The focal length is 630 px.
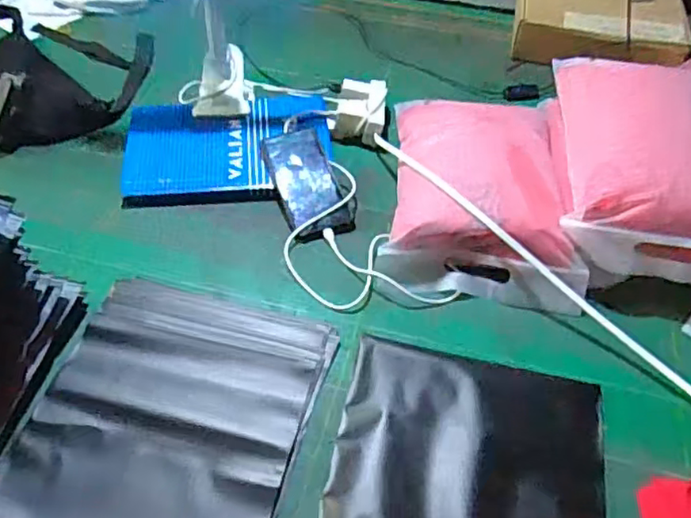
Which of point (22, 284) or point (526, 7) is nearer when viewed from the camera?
point (22, 284)

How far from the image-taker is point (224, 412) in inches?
25.00

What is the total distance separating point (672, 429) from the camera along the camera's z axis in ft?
2.15

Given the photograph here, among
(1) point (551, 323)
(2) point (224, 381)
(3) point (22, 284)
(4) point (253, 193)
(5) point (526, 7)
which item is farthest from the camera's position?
(5) point (526, 7)

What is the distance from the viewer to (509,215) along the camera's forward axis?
719 mm

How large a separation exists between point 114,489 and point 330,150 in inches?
19.53

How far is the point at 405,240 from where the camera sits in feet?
2.41

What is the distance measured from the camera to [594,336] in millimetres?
713

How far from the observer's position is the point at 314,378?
0.67 meters

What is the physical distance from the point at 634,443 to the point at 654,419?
0.110 ft

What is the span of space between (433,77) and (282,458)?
68.1cm

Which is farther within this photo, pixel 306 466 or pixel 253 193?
pixel 253 193

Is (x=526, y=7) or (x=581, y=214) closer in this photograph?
(x=581, y=214)

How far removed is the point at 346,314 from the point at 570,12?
644mm

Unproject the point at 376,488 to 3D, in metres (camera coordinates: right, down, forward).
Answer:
(0.027, 0.210, 0.580)

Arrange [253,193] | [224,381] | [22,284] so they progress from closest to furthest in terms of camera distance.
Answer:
1. [22,284]
2. [224,381]
3. [253,193]

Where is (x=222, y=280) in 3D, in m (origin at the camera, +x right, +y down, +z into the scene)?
(-0.149, 0.026, 0.751)

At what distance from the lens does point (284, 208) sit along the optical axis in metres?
0.81

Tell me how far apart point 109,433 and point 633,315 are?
59.0 centimetres

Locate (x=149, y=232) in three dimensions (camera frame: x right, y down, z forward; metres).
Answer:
(-0.246, -0.033, 0.776)

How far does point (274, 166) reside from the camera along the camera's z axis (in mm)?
834

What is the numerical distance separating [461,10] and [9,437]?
103.7 cm

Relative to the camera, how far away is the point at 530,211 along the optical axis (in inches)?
28.61
